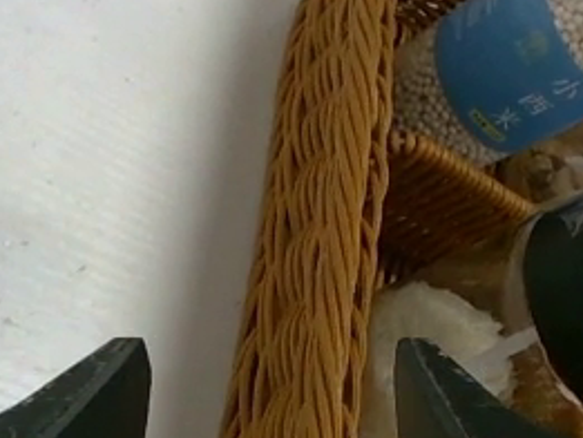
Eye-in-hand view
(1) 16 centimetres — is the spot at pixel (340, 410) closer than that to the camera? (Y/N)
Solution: N
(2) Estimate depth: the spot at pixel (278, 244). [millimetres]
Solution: 278 millimetres
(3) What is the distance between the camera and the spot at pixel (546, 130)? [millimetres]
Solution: 309 millimetres
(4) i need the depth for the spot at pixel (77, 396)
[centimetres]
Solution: 11.2 centimetres
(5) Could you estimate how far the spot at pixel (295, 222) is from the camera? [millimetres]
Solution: 278 millimetres
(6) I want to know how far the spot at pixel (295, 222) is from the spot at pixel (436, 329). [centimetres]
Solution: 5.6 centimetres
